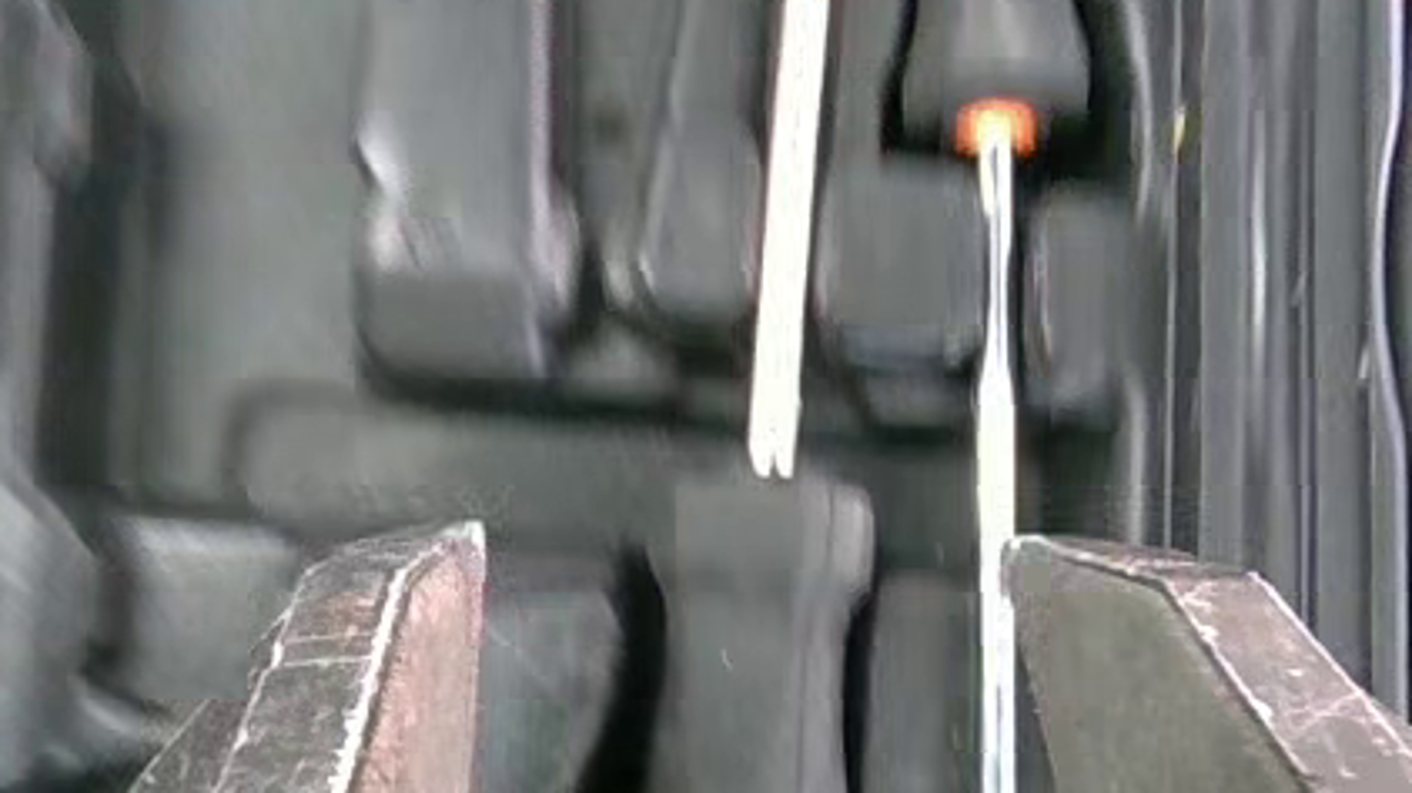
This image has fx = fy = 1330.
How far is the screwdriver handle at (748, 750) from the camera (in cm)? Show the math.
Real size ~ 1.9 cm
Edge pixels: (652, 746), (843, 754)
Apparent size = sqrt((843 - 652)**2 + (754 - 746)**2) = 191 px
Depth = focal length * real size / apparent size = 1330 * 1.9 / 191 = 13.2 cm
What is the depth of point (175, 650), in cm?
13.8
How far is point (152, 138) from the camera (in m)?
0.15
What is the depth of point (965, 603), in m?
0.14
